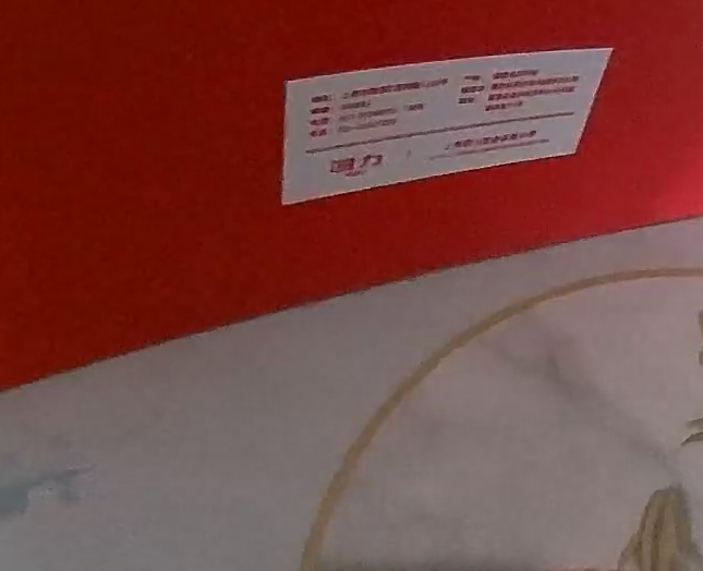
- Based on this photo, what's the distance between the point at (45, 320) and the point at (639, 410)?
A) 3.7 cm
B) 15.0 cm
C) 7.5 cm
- B
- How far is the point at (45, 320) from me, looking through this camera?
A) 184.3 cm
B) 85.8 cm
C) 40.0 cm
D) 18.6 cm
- D
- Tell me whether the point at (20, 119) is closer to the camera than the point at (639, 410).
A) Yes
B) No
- A
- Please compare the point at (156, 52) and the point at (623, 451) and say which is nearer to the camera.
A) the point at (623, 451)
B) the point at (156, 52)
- B
